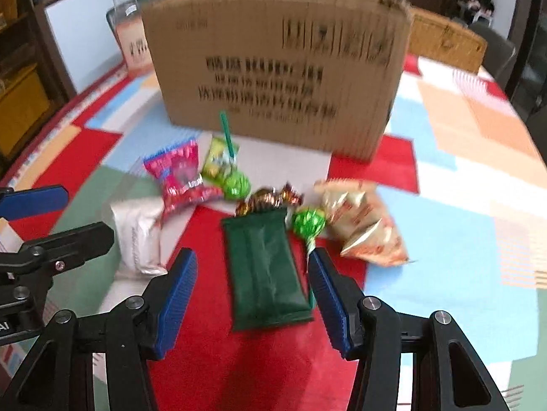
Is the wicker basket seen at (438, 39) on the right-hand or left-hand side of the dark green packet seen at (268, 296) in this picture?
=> Right
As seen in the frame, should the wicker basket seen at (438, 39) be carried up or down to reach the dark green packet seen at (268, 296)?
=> Down
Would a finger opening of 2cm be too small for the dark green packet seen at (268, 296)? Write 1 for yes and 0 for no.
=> 1
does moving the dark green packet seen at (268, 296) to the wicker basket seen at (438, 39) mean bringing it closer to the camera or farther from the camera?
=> Farther
